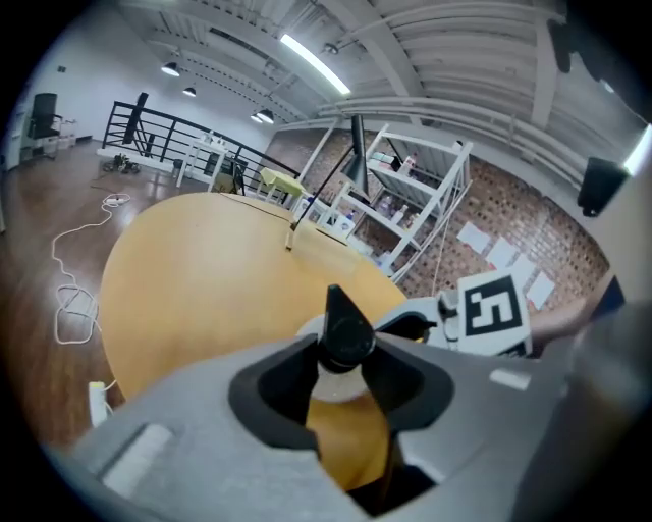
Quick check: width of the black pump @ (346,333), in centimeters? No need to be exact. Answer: 3cm
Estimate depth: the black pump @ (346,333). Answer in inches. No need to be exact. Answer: 4in
